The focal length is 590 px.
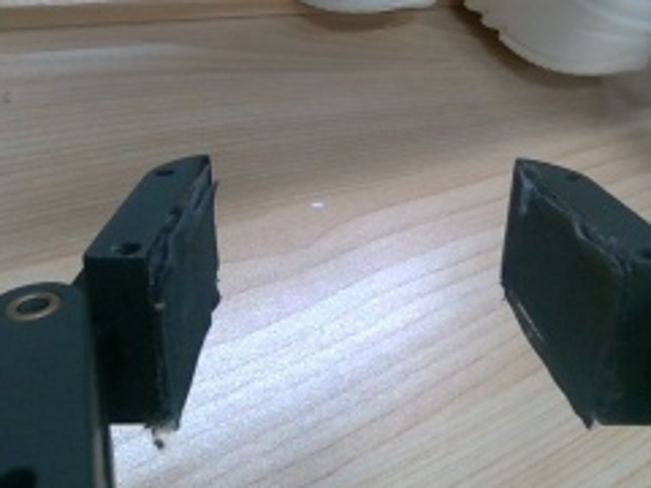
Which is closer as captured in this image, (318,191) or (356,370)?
(356,370)

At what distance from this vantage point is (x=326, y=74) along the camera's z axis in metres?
0.257

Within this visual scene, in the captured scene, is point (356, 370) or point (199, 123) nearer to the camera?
point (356, 370)

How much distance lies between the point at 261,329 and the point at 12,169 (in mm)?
93

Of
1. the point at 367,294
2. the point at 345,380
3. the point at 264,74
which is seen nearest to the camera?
the point at 345,380

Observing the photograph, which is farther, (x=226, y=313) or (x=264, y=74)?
(x=264, y=74)

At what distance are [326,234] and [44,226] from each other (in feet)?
0.293

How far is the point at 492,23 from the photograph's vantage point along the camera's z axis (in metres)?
0.301

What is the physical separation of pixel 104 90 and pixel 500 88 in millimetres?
191

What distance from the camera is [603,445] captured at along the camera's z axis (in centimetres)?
18.9

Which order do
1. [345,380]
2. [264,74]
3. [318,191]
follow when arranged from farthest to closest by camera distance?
[264,74] > [318,191] > [345,380]

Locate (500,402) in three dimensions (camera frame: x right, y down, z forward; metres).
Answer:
(0.055, 0.049, 0.187)

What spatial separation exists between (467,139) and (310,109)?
0.074 m

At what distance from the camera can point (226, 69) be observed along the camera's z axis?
0.785 ft

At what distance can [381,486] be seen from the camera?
160mm

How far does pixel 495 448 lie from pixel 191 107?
0.515 feet

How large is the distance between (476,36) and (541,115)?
0.062 metres

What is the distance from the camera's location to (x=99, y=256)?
0.246 feet

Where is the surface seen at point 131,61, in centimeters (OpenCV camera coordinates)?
(-7.6, -7.2, 22.5)

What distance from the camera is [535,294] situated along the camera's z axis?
102 millimetres

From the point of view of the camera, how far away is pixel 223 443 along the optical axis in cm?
15.4

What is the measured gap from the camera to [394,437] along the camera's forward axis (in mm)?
169

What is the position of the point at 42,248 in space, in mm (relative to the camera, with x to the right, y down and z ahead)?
(-82, 1, 169)
